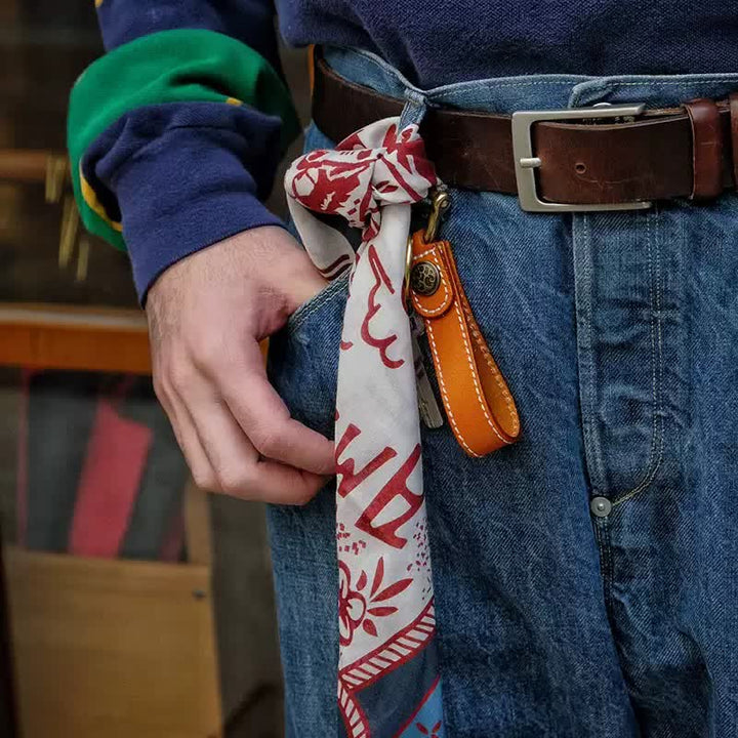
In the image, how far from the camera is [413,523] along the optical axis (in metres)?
0.70

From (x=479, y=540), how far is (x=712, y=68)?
327mm

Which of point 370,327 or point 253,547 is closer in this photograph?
point 370,327

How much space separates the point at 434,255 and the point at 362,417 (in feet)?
0.37

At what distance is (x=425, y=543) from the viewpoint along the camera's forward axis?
28.0 inches

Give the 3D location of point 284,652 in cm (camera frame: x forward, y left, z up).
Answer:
(85, 7, -22)

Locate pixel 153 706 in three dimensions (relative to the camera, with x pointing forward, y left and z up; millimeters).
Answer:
(1721, 337, -528)

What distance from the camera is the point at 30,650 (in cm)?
176

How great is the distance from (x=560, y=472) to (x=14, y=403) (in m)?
1.26

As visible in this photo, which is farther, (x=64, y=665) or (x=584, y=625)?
(x=64, y=665)

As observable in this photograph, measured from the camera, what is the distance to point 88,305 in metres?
1.63

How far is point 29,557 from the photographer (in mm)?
1733

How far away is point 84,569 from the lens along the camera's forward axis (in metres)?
1.69

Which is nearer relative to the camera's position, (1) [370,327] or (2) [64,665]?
(1) [370,327]

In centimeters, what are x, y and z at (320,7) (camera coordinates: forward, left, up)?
(75, 3, 25)

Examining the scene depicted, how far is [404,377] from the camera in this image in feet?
2.27

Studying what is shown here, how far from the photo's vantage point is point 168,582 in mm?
1658

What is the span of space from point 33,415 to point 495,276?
4.02ft

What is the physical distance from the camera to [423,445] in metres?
0.74

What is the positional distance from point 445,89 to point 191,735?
1307mm

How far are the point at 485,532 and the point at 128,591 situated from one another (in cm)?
108
